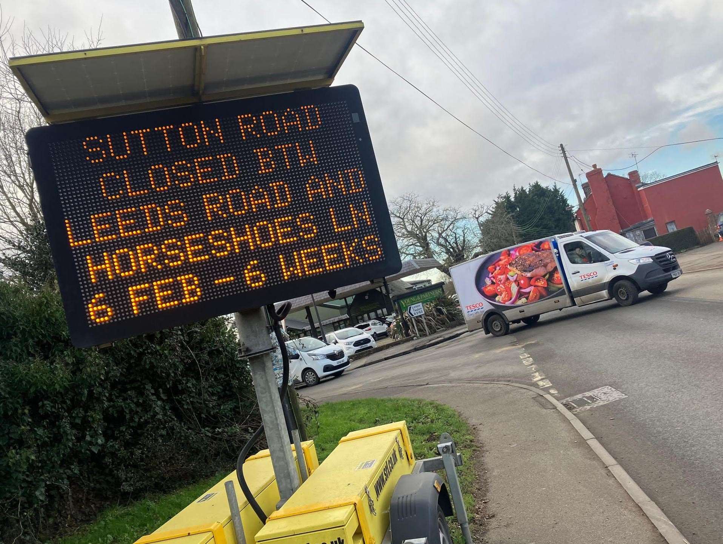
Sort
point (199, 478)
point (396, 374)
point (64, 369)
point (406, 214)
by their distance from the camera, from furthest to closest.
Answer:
point (406, 214), point (396, 374), point (199, 478), point (64, 369)

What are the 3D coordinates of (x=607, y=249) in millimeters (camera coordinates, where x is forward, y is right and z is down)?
(17750, 7384, -663)

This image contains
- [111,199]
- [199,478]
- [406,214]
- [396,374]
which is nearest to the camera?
[111,199]

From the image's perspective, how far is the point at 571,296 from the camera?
1862 cm

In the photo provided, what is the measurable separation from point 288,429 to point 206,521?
93 centimetres

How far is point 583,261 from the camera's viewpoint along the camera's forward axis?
59.6 feet

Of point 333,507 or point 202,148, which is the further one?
point 202,148

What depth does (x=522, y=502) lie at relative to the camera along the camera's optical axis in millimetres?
5367

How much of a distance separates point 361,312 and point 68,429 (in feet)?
146

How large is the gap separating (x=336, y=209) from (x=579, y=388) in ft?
23.0

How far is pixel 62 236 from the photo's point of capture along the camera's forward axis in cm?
333

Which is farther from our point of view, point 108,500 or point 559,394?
point 559,394

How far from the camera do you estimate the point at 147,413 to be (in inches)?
304

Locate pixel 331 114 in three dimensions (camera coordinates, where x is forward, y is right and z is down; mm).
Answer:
(3910, -198, -1040)

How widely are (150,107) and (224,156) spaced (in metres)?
0.67

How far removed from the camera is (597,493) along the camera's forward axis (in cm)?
517

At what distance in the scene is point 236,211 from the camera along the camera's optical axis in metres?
3.62

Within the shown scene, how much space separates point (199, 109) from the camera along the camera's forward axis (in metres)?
3.71

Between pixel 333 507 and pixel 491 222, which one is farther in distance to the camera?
pixel 491 222

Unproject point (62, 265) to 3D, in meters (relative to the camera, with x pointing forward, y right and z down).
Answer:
(3.29, -1.67, -0.04)

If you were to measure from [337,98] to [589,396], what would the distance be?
6.64 m

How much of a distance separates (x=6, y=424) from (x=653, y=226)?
55.4 metres

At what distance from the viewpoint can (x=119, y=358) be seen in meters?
7.71
